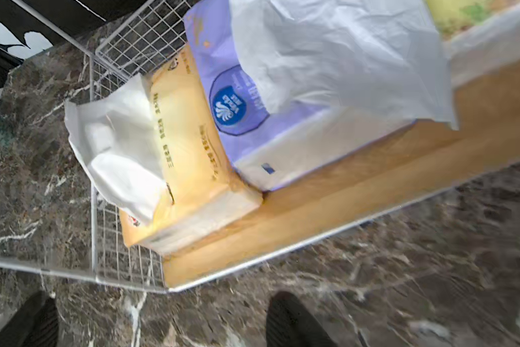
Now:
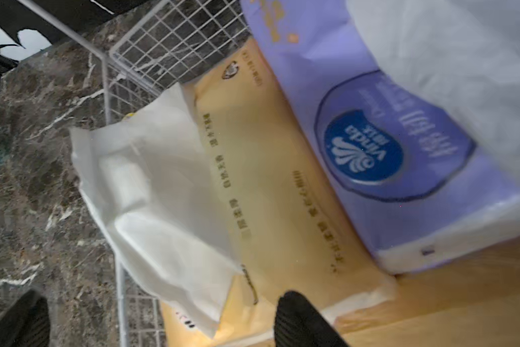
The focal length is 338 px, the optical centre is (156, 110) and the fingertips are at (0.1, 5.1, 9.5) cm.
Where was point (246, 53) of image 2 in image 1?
[183, 53]
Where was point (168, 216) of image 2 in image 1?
[124, 154]
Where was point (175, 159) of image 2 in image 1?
[133, 124]
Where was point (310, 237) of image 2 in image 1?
[203, 161]
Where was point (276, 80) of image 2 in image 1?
[197, 70]
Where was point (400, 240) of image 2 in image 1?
[241, 156]
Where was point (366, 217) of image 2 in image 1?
[228, 146]
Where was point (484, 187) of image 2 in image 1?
[277, 123]
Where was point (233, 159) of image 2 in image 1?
[167, 120]
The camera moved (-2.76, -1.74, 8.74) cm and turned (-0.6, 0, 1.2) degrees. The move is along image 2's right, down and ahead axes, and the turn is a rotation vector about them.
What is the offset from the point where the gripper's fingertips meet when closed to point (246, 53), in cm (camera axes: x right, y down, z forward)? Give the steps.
Match in image 1: (183, 53)
Lens distortion: small
Corrected for the turn = (183, 53) rotated by (0.6, 0, -1.2) degrees = (182, 49)
Parallax in x = 182 − 246 = -64 px
Pixels from centre = 182 − 156 = 26 px
Depth = (focal length × move right − pixels from centre × move ahead) / parallax = (338 × (-2.76) − 26 × 8.74) / (-64) = (-932.88 − 227.24) / (-64) = -1160.12 / (-64) = 18.1 cm
Right of the camera ≈ 4.8 cm
Down from the camera ≈ -2.8 cm
Offset = (right, down, depth) − fingertips = (4.8, -2.8, 18.1) − (0.1, 5.1, 9.5) = (4.7, -7.9, 8.6) cm
Is that point where the fingertips would close? no
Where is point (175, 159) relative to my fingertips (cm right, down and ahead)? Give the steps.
Match in image 1: (133, 124)
Lens distortion: small
Corrected for the turn = (133, 124) rotated by (0.6, 0, -1.2) degrees = (133, 121)
Parallax in x = 133 − 175 = -42 px
Pixels from centre = 133 − 156 = -23 px
Depth = (focal length × move right − pixels from centre × move ahead) / parallax = (338 × (-2.76) − (-23) × 8.74) / (-42) = (-932.88 − (-201.02)) / (-42) = -731.86 / (-42) = 17.4 cm
Right of the camera = (x − centre x) × depth / focal length = (175 − 156) × 17.4 / 338 = 1.0 cm
Down from the camera = (y − centre y) × depth / focal length = (159 − 110) × 17.4 / 338 = 2.5 cm
Offset = (right, down, depth) − fingertips = (1.0, 2.5, 17.4) − (0.1, 5.1, 9.5) = (0.9, -2.6, 7.9) cm
Is that point where the fingertips would close? no
